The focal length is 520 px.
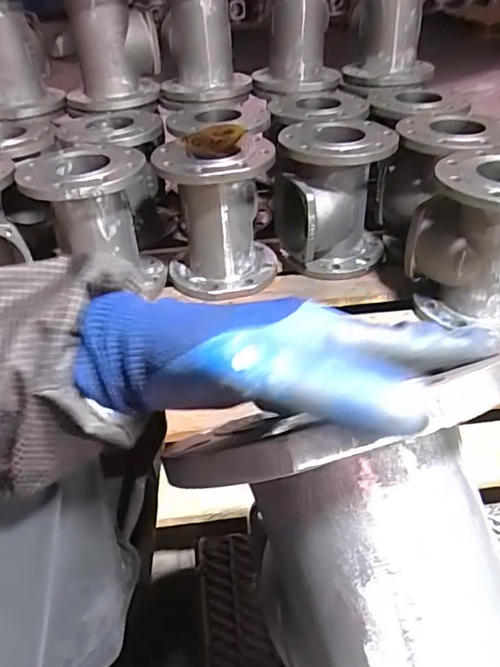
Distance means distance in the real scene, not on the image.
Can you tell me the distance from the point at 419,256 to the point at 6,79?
3.166 ft

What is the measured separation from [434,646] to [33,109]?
124.0 centimetres

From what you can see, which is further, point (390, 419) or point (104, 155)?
point (104, 155)

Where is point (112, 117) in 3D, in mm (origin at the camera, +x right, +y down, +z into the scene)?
(-298, -468, 1135)

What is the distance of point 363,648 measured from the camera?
26.0 centimetres

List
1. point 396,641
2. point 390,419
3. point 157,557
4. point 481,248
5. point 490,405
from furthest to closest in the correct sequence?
point 481,248 > point 157,557 > point 396,641 > point 490,405 > point 390,419

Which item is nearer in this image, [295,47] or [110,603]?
[110,603]

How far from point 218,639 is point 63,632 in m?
0.18

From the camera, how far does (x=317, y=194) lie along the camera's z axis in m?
0.93

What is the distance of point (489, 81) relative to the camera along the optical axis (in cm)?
221.3

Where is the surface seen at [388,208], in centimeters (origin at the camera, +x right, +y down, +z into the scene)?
(28.1, -25.4, 106.1)

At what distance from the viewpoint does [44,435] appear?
0.816 feet

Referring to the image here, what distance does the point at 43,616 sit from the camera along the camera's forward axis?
0.964ft

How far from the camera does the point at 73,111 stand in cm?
118.8

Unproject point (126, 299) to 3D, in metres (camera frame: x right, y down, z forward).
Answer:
(-0.061, -0.017, 0.257)

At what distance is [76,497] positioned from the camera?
0.988 feet

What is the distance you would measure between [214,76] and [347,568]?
1.16 metres

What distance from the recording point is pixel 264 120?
103.9cm

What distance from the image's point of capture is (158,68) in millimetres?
1190

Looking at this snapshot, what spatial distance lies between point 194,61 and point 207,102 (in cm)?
9.8

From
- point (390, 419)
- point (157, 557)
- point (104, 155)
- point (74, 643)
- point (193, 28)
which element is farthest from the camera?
point (193, 28)

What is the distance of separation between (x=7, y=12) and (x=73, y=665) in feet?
3.82

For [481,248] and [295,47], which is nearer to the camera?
[481,248]
